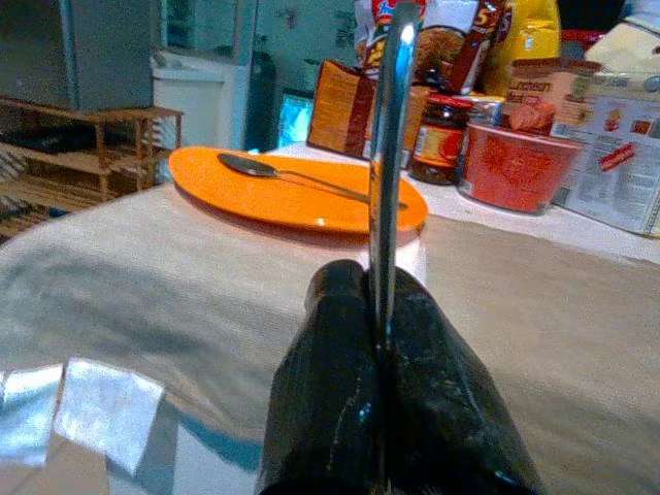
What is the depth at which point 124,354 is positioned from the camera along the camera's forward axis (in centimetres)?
25.8

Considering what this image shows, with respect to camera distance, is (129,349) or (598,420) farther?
(129,349)

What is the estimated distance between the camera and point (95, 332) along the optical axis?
254mm

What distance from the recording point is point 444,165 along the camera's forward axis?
54.2 cm

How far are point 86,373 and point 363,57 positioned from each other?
1.688 ft

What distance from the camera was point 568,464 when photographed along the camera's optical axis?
0.20 metres

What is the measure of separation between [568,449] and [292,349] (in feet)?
0.62

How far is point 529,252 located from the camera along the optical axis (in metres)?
0.35

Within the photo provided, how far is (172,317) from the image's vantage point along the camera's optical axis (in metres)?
0.23

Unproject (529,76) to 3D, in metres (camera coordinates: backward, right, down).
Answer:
(-0.464, 0.223, -0.185)

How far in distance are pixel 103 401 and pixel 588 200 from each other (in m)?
0.55

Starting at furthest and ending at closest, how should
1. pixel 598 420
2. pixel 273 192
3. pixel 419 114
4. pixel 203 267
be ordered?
1. pixel 419 114
2. pixel 273 192
3. pixel 203 267
4. pixel 598 420

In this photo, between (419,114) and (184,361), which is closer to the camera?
(184,361)

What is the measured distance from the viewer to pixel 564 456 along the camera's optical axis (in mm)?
197

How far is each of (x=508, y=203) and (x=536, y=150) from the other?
6.5cm

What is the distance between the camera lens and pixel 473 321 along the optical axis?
0.23 meters

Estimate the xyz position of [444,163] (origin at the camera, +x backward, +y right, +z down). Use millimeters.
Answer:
(-541, 149, -103)
